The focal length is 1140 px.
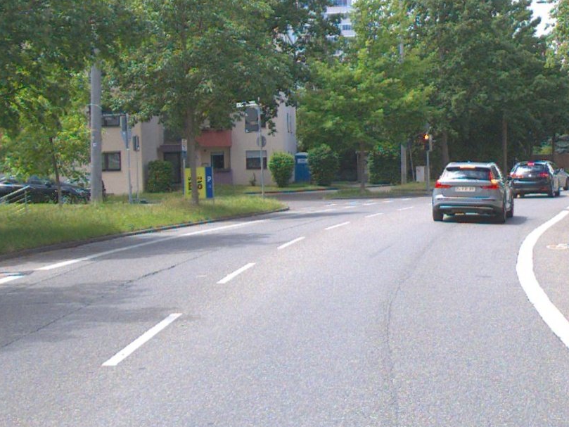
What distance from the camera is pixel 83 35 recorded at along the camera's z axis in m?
23.0

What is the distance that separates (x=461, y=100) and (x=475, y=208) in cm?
4095

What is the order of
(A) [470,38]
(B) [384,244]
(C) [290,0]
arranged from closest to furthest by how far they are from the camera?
(B) [384,244], (C) [290,0], (A) [470,38]

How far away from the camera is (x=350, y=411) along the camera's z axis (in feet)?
23.4

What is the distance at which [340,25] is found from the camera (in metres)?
64.7

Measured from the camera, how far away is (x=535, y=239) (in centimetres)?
2311

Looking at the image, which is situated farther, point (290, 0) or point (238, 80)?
point (290, 0)

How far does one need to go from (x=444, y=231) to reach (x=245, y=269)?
8930 millimetres

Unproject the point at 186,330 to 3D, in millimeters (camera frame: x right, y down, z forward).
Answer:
(-901, 1032, 10757)

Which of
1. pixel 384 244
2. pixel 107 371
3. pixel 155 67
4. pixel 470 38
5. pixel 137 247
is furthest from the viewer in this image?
pixel 470 38

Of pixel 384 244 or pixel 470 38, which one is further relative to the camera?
pixel 470 38

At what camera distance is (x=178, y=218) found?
33.0 metres

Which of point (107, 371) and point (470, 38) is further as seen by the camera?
point (470, 38)

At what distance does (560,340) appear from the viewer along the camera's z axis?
10.2 meters

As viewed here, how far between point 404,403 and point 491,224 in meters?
20.7

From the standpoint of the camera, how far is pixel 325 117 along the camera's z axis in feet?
195

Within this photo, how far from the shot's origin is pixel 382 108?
61.9 meters

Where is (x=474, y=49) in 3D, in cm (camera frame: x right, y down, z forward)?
(1162, -956, 6867)

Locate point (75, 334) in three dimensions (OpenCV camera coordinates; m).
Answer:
(-1.94, 1.07, 10.82)

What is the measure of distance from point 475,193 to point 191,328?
59.4ft

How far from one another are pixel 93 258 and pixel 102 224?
271 inches

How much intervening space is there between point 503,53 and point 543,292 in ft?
184

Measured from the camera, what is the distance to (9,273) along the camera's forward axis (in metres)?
18.3
